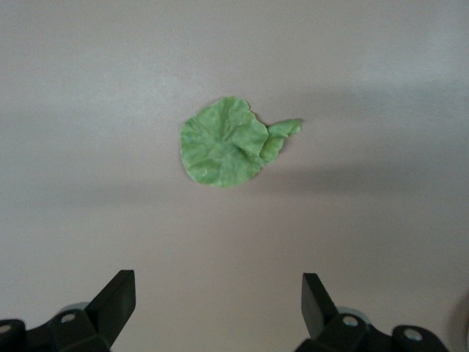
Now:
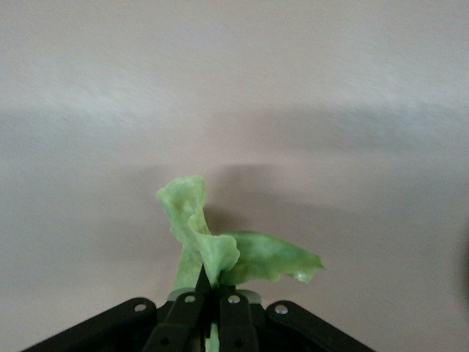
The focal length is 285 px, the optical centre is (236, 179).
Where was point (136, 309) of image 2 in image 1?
on the gripper
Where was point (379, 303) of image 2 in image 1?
[448, 232]
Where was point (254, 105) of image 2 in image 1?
[376, 113]
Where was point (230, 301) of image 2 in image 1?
on the gripper
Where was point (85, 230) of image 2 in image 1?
[268, 192]
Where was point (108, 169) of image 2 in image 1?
[285, 154]
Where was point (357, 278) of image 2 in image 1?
[434, 216]
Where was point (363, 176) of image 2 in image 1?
[440, 152]
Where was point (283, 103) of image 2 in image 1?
[393, 111]
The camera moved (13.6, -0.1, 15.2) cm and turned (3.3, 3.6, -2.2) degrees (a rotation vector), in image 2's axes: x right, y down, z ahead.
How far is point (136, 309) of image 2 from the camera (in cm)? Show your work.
Match in image 1: it moves with the camera, so can't triangulate
Depth ≈ 11.0 cm
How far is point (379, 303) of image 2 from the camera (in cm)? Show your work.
Match in image 1: (448, 232)
Lens distortion: small
Without the rotation = (448, 232) rotated by (-3.3, -3.6, 2.2) degrees = (421, 254)
Disparity in y = 254 - 303 = -49 px
Pixels from centre = 254 - 179 = 75 px
Depth = (focal length * move down - pixels from centre * move ahead) / disparity = (285 * (-0.1) - 75 * 15.2) / (-49) = (-28.5 - 1140) / (-49) = -1168.5 / (-49) = 23.8 cm
